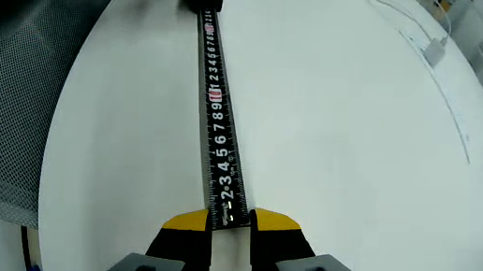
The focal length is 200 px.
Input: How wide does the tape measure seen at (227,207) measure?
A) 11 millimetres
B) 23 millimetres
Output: B
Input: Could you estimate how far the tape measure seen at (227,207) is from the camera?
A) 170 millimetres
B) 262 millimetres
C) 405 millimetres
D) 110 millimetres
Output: D
